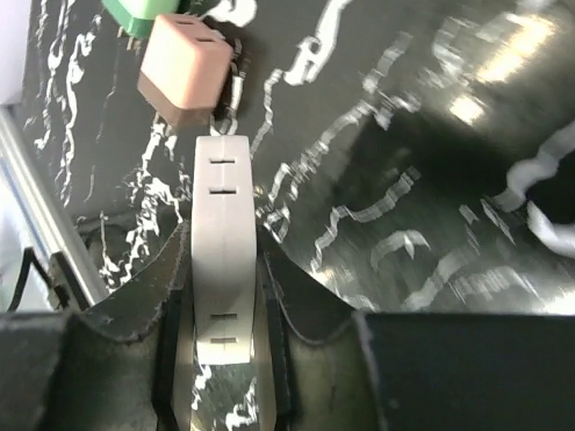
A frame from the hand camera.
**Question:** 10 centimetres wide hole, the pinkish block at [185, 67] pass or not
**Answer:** yes

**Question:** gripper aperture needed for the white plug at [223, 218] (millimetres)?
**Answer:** 16 millimetres

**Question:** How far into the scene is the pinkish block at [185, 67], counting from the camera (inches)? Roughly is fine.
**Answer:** 8 inches

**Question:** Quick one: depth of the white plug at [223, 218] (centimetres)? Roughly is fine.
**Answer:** 12 centimetres

